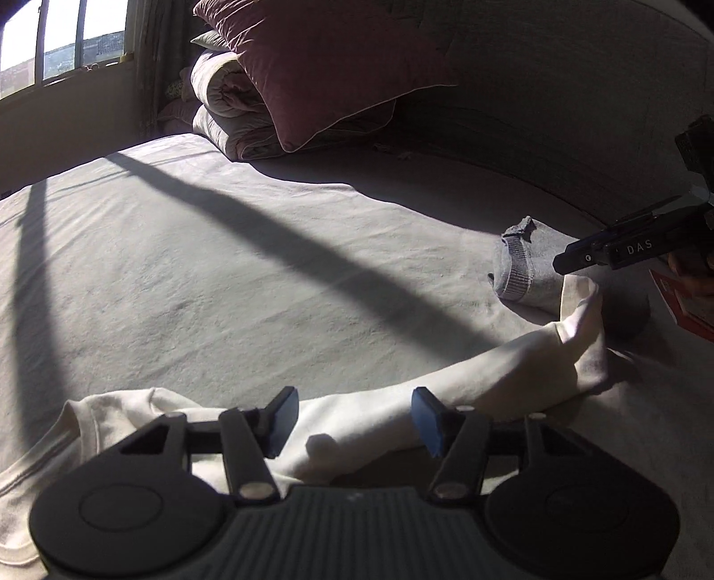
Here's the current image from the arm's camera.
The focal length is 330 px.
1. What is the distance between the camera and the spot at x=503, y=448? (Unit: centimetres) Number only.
8.5
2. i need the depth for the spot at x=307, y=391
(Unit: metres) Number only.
0.219
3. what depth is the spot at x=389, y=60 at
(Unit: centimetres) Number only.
52.3
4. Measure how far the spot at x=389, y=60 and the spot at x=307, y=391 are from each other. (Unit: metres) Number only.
0.644
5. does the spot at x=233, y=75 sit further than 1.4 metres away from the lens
No.
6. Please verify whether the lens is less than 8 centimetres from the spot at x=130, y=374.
No.
